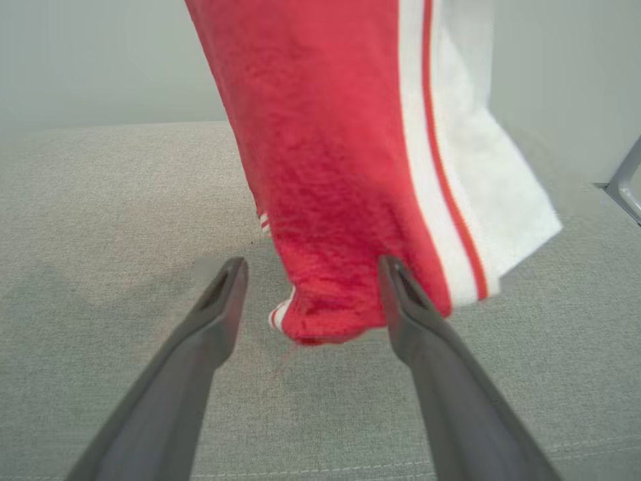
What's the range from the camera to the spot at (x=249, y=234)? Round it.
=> Its depth is about 31 centimeters.
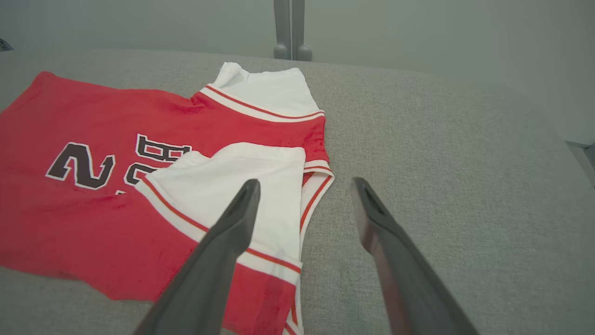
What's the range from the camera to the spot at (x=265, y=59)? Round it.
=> Its depth is about 40 centimeters.
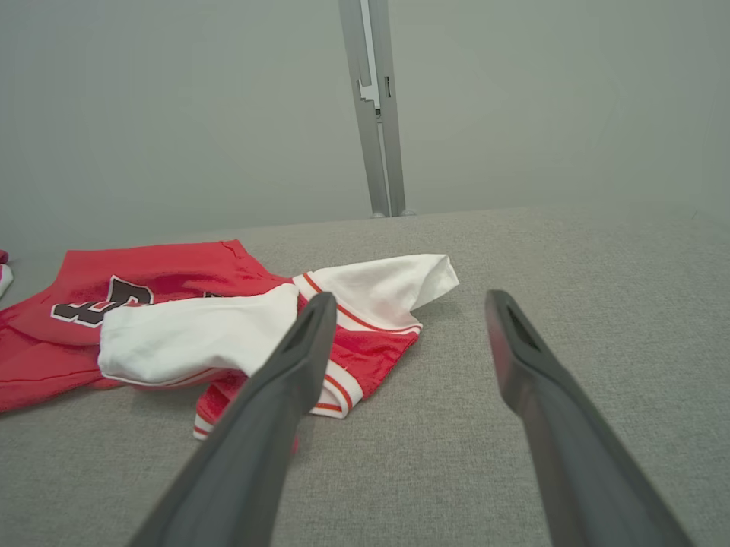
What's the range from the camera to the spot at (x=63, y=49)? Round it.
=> Its depth is about 72 centimeters.
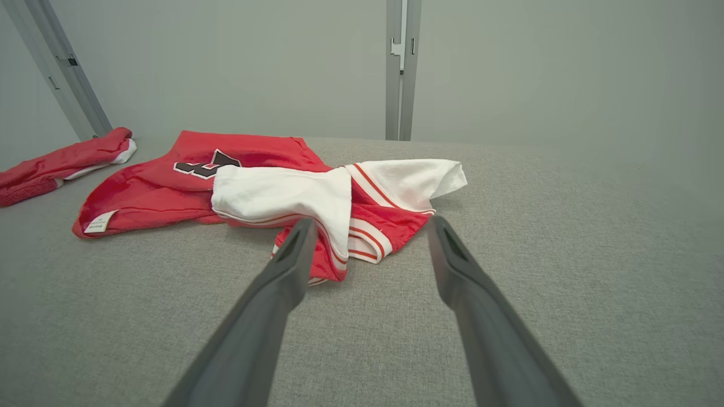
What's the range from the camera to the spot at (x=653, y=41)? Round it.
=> Its depth is about 58 centimeters.
